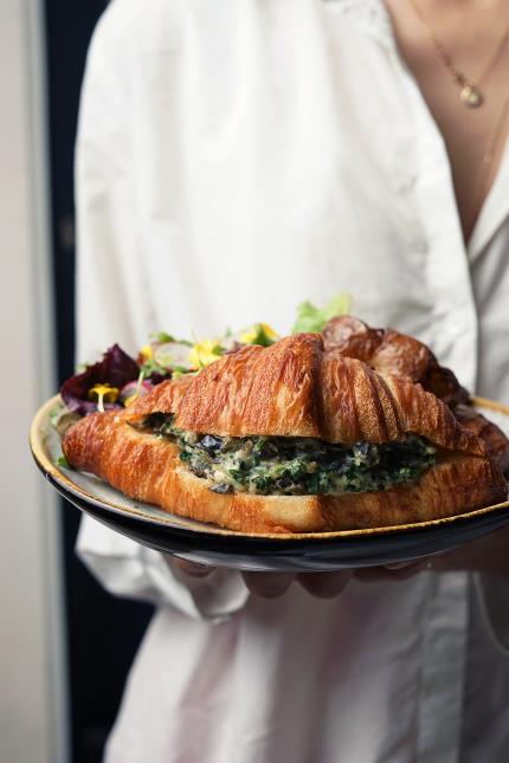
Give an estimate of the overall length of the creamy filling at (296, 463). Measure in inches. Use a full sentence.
The length of the creamy filling at (296, 463) is about 4.6 inches.

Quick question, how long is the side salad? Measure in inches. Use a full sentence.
Measured along its longest side, the side salad is about 5.9 inches.

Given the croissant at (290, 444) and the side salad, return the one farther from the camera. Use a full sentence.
Of the croissant at (290, 444) and the side salad, the more remote from the camera is the side salad.

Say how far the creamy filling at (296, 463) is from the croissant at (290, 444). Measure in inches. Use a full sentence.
From the creamy filling at (296, 463) to the croissant at (290, 444) it is 0.4 inches.

